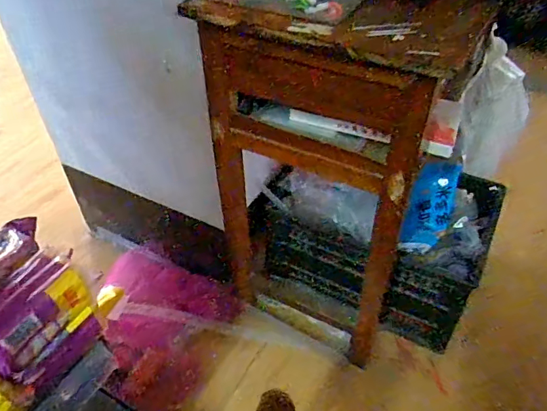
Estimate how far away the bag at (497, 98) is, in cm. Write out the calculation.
Endpoints: (515, 64), (465, 173)
Physical span ≈ 26.7 cm
Span in pixels = √((515 − 465)² + (173 − 64)²) = 120 px
Focal length ≈ 450 px
Distance = focal length × physical span ÷ span in pixels = 450 × 26.7 ÷ 120 = 100.1 cm
